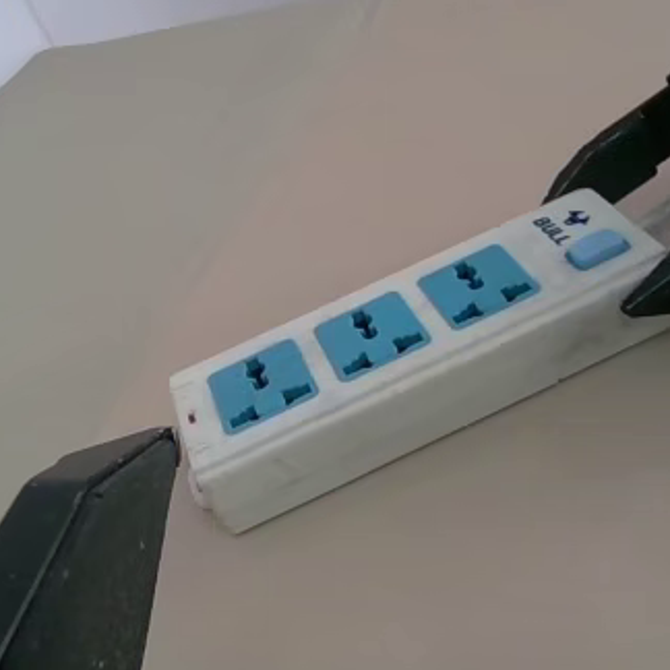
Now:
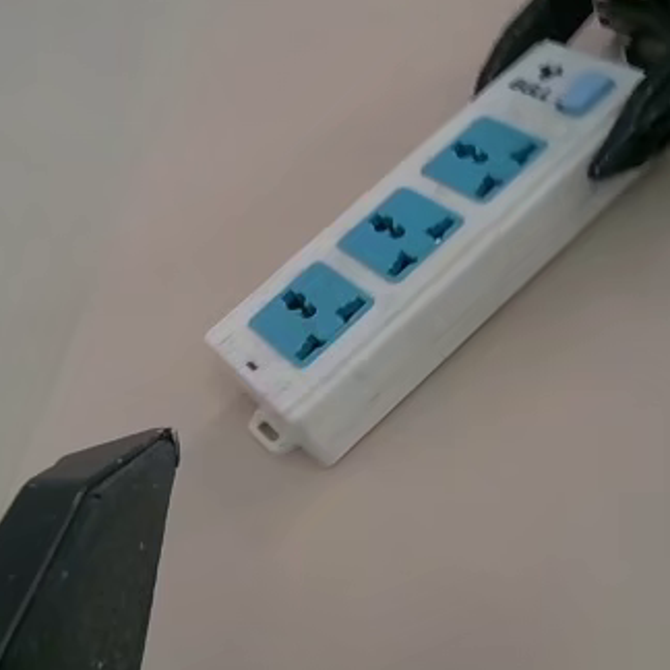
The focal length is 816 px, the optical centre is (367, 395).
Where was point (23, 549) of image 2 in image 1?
on the gripper
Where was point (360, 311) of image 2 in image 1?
moved
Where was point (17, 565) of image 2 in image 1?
on the gripper
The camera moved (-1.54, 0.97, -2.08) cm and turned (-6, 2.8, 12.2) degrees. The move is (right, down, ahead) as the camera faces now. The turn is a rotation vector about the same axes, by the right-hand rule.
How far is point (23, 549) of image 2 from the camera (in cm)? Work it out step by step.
Match in image 1: it moves with the camera, so can't triangulate
Depth by eye ≈ 6.8 cm
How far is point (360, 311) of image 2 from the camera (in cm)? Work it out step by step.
Match in image 1: it moved, so can't triangulate
Depth by eye ≈ 26.2 cm
